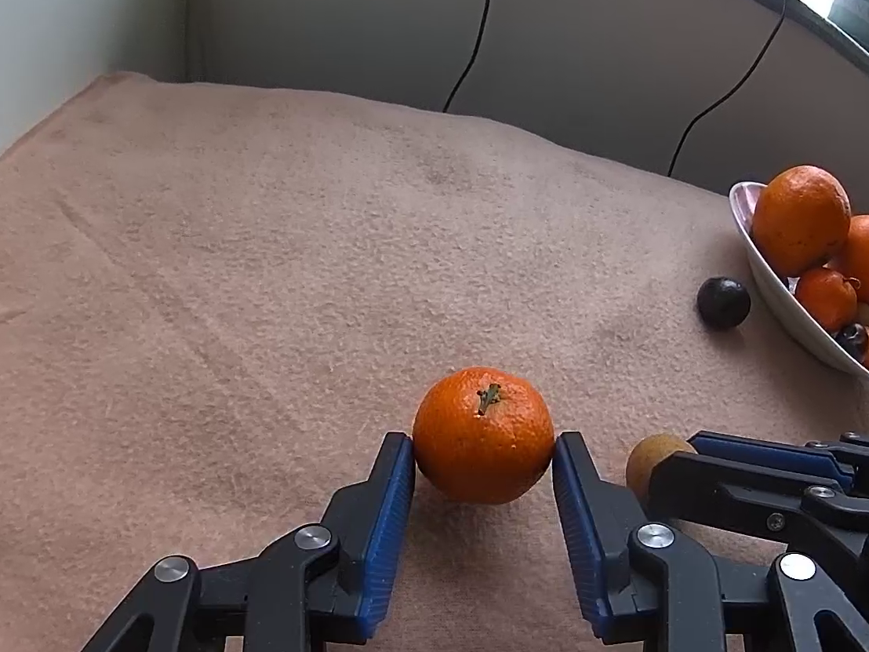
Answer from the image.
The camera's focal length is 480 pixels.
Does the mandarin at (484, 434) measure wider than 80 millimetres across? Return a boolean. false
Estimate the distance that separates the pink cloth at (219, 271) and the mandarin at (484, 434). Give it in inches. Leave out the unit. 4.7
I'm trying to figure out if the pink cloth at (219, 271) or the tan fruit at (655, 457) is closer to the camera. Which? tan fruit
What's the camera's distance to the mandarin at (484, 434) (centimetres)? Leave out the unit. 11.0
